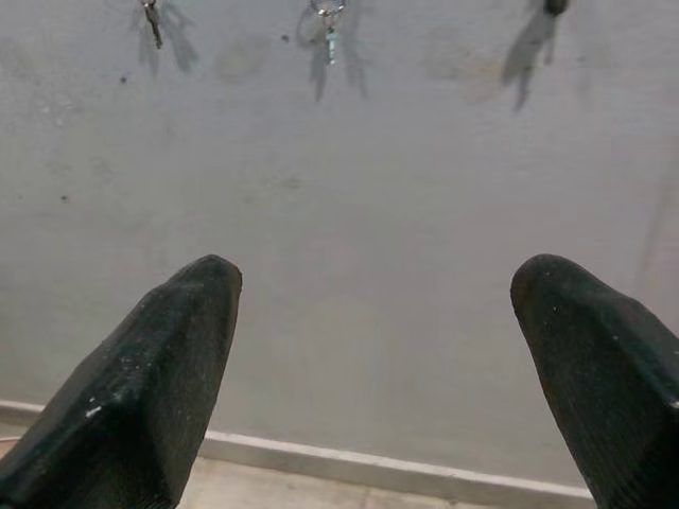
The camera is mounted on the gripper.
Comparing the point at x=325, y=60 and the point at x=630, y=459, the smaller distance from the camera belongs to the point at x=630, y=459.
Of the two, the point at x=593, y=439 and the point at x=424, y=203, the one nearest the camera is the point at x=593, y=439.
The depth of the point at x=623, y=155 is 49.4 cm.
